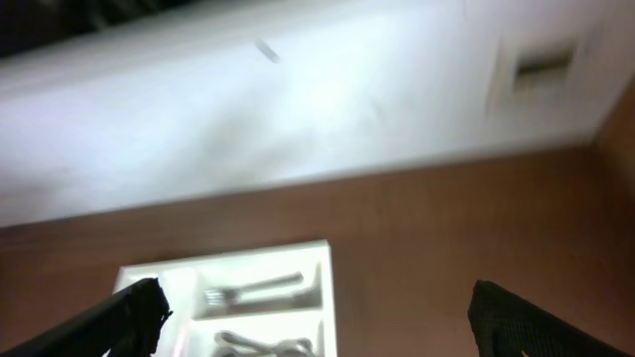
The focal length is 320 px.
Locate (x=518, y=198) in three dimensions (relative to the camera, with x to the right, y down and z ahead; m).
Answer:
(0.393, 0.042, 0.616)

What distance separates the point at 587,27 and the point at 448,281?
0.438 meters

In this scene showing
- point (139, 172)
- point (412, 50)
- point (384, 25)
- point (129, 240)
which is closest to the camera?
point (384, 25)

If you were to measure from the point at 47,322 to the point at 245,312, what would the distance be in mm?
456

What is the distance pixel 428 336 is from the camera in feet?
1.693

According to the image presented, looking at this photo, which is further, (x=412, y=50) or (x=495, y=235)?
(x=495, y=235)

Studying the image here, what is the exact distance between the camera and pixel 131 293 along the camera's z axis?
0.261 feet

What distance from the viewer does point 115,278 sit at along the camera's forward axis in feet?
2.324

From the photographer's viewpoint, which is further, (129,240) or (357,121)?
(129,240)

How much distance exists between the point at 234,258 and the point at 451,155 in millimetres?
494

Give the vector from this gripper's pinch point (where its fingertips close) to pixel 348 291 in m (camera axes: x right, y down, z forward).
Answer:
(0.062, 0.173, 0.491)

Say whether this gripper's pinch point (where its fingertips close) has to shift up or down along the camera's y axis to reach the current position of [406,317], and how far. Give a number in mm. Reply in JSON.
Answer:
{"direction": "down", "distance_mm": 202}

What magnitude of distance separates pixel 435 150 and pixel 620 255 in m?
0.344

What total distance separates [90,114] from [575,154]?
0.932 m

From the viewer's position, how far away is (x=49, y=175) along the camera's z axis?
2.327 feet

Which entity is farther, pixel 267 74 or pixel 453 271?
pixel 453 271

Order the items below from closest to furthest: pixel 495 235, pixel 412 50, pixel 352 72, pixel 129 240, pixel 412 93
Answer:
pixel 412 50 < pixel 352 72 < pixel 412 93 < pixel 495 235 < pixel 129 240

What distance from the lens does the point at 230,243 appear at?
69.6cm

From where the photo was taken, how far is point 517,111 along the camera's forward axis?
0.587m

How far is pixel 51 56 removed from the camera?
47.8 centimetres

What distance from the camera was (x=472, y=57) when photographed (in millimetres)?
492

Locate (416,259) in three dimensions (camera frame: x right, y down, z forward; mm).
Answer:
(187, 151, 591)

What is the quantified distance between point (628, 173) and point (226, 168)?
30.56 inches

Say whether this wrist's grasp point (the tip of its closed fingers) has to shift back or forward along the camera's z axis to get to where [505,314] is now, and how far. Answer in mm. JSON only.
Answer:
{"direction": "back", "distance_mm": 18}

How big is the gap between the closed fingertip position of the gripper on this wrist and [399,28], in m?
0.450

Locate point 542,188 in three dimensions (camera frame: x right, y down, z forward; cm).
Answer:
(43.9, 2.2, 61.6)

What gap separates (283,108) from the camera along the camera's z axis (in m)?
0.570
